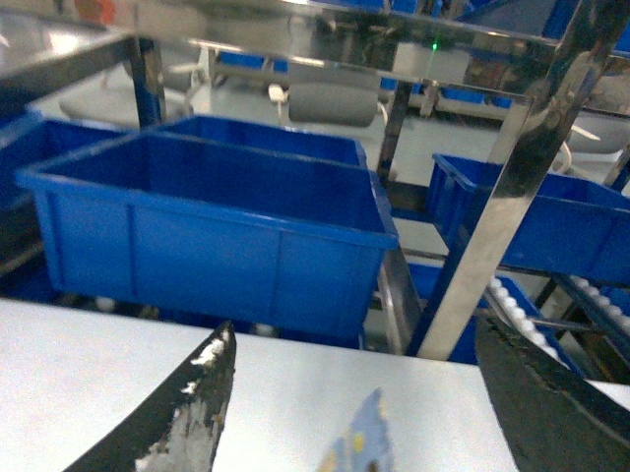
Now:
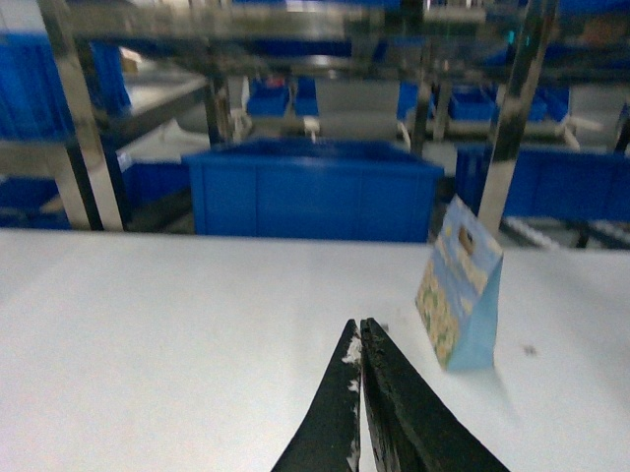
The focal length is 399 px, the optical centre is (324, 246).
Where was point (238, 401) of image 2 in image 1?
out of view
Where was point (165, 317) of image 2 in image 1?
out of view
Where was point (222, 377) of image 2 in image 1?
out of view
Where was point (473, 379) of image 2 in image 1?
out of view
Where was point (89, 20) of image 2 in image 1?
out of view
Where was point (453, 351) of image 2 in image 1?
out of view
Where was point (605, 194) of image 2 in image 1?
[598, 247]
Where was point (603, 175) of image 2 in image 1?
[601, 226]
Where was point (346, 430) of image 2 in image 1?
on the gripper
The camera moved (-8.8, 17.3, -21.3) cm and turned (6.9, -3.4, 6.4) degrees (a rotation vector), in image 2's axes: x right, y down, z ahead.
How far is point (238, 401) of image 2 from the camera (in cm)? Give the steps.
In image 1: out of view, so can't triangulate
Depth by eye ≈ 39.6 cm
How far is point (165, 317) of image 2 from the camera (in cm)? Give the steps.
In image 1: out of view, so can't triangulate
Depth by eye ≈ 50.7 cm
